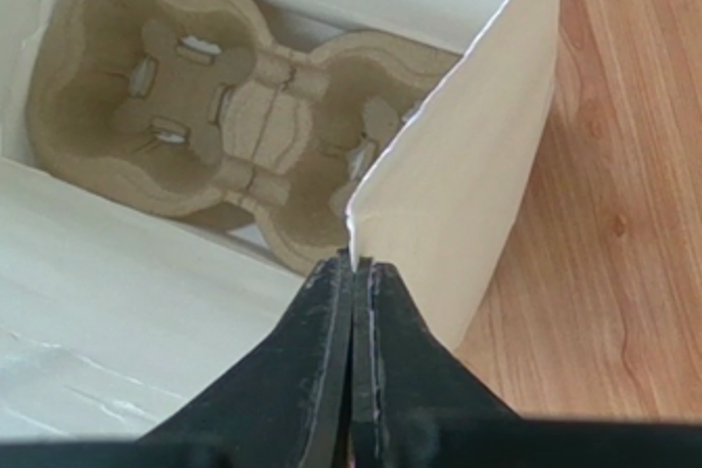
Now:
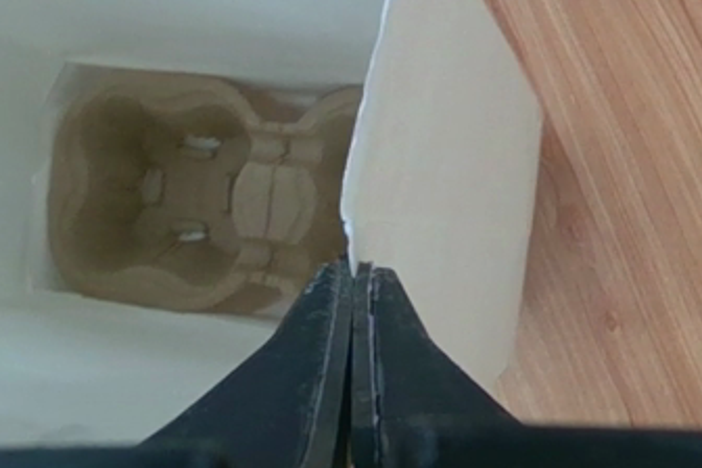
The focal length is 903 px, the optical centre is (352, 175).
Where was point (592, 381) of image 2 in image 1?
[590, 286]
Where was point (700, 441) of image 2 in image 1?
on the gripper
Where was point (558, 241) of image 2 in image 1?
[576, 136]
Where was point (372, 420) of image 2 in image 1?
on the gripper
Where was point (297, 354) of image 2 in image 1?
on the gripper
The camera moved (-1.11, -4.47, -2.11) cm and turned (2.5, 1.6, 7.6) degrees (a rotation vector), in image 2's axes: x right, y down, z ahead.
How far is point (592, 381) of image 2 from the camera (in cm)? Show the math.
In image 1: (590, 286)
Lens distortion: small
With the camera's turn undone = (590, 286) rotated by (-2.5, -1.6, -7.6) degrees = (580, 294)
Shift in y = 294 − 381 = -87 px
Pixels from centre = 294 − 175 = 119 px
Depth = (focal length × move down − pixels from centre × move ahead) ÷ shift = (903 × (-4.47) − 119 × (-2.11)) ÷ (-87) = (-4036.41 − (-251.09)) ÷ (-87) = -3785.32 ÷ (-87) = 43.5 cm
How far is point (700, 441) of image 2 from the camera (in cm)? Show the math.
In image 1: it moves with the camera, so can't triangulate
Depth by eye ≈ 3.4 cm
